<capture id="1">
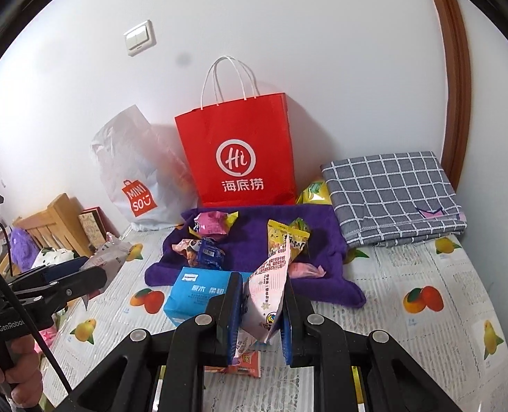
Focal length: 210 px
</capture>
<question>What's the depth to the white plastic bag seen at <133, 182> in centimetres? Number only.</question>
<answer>46</answer>
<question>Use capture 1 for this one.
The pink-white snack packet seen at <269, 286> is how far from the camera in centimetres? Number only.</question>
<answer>9</answer>
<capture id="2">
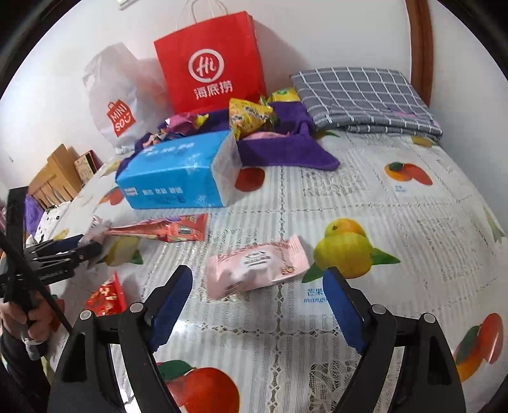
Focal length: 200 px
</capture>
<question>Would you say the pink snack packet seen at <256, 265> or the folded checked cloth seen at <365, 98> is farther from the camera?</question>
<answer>folded checked cloth</answer>
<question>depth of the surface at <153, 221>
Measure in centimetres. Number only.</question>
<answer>18</answer>
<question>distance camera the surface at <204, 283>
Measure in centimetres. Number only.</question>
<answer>15</answer>
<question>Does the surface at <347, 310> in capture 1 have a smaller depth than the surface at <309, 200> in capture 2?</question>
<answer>no</answer>
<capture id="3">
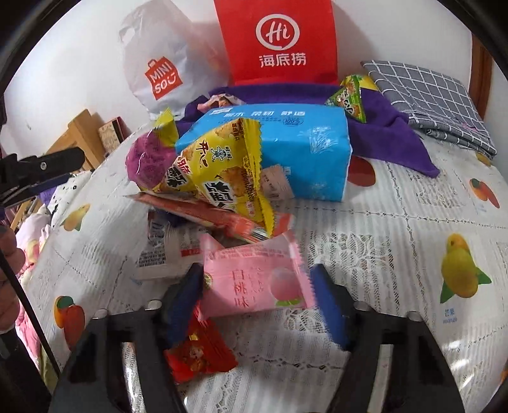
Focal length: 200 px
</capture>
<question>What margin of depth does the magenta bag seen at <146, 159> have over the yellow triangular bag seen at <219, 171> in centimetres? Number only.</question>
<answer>8</answer>
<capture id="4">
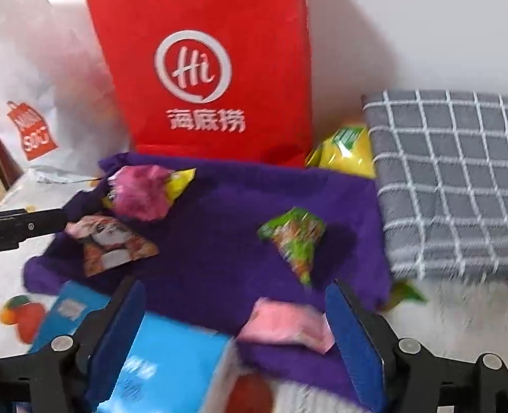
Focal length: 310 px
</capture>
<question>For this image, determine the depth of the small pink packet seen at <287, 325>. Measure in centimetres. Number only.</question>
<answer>22</answer>
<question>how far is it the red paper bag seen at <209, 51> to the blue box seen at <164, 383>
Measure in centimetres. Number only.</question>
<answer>29</answer>
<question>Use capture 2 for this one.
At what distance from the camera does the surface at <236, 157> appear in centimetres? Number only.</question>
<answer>25</answer>
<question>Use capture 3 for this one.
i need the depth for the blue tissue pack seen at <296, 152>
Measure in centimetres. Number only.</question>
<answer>14</answer>
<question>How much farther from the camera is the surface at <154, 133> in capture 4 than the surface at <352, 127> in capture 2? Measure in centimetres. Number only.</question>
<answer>8</answer>
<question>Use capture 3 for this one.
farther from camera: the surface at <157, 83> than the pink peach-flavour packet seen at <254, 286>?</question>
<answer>yes</answer>
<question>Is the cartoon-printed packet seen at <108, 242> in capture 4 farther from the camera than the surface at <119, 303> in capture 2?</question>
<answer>yes</answer>
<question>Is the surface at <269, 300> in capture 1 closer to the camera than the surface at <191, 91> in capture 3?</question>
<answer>yes</answer>
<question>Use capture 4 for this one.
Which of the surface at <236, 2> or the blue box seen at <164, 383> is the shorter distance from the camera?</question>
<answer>blue box seen at <164, 383></answer>
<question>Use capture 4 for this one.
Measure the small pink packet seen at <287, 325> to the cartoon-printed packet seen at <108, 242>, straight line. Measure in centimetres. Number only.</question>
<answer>19</answer>
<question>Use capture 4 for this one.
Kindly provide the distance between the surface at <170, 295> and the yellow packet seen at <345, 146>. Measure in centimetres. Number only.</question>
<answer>25</answer>
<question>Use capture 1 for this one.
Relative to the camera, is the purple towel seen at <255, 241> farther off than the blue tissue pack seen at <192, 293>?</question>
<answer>yes</answer>
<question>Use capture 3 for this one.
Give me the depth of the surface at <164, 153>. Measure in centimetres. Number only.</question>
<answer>17</answer>
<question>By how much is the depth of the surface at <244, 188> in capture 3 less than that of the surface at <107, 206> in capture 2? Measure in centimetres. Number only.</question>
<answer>18</answer>
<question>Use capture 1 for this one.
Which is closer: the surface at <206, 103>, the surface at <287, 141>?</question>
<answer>surface at <287, 141></answer>
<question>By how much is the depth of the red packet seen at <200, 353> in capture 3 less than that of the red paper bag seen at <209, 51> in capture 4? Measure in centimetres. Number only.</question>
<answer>19</answer>
